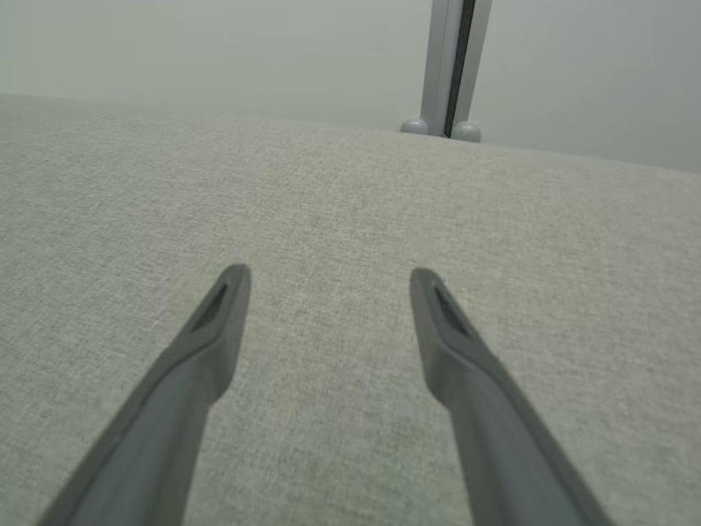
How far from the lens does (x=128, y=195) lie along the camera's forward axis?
0.228m

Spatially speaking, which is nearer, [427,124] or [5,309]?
[5,309]

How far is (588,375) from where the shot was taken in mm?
142

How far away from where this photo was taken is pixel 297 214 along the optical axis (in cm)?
21.1

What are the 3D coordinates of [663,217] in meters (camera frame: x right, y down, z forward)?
(0.163, -0.023, 0.215)

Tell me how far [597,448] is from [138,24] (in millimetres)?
752

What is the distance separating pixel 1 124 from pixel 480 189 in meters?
0.390

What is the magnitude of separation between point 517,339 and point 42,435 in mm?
165

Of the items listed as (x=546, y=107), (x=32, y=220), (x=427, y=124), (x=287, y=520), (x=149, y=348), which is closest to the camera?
(x=287, y=520)

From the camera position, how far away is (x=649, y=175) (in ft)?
0.849

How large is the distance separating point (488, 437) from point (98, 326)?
151 mm

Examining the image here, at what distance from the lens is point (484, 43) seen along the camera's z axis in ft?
1.603

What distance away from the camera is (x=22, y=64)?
0.736 metres

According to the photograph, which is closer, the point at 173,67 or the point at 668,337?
the point at 668,337

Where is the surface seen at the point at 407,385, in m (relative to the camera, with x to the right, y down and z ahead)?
(0.019, 0.041, 0.139)

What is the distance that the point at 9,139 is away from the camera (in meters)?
0.298

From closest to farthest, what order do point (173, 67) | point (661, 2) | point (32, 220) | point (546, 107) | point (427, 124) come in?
point (32, 220), point (661, 2), point (546, 107), point (427, 124), point (173, 67)

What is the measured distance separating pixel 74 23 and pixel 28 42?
0.463 ft

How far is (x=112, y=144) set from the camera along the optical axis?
0.284m

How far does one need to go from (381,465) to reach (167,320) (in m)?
0.097

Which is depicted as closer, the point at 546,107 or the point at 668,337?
the point at 668,337

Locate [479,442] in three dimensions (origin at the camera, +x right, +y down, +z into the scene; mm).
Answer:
(22, 30, 70)

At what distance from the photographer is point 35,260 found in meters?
0.186
